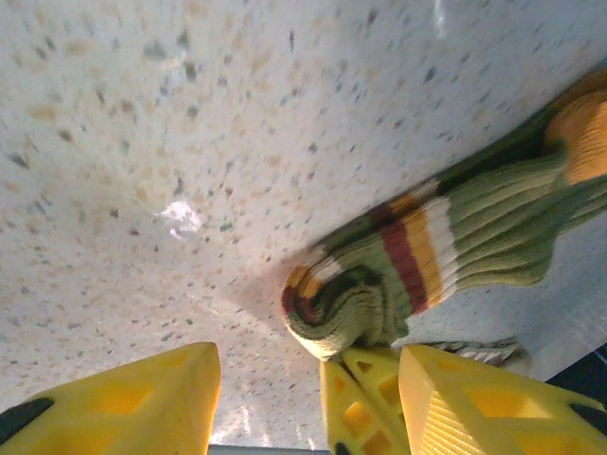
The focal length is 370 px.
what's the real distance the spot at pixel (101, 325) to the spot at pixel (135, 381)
approximately 5.8 cm

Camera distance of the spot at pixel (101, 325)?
approximately 11.8 cm

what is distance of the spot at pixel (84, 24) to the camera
approximately 6.7 cm

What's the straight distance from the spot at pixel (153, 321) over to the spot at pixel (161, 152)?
approximately 6.6 cm

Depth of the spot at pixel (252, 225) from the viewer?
approximately 11.6 cm

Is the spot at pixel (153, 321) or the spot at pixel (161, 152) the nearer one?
the spot at pixel (161, 152)

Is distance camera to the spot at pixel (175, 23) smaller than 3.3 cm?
no

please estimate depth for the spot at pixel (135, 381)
approximately 7.0 cm

